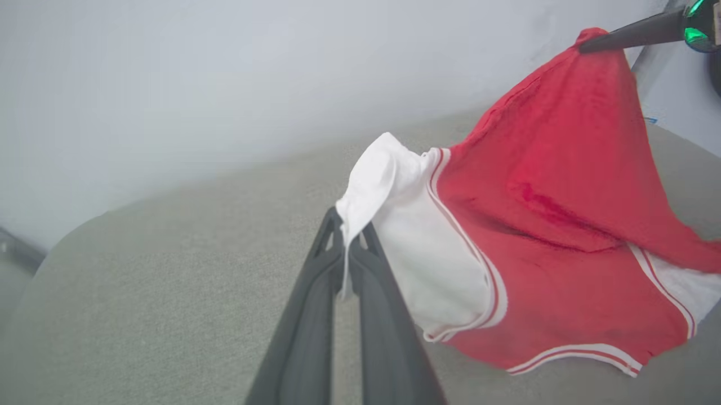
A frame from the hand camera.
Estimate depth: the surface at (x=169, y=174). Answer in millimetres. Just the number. 617
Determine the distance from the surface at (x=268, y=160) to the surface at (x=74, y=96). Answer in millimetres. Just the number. 368
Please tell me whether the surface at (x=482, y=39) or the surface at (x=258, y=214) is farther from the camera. surface at (x=482, y=39)
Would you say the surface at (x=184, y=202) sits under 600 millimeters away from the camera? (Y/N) Y
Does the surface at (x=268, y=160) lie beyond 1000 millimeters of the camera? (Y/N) N
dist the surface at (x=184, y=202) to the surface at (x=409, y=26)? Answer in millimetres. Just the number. 559
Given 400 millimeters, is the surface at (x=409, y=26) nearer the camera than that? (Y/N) N
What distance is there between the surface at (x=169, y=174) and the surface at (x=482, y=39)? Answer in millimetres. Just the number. 804
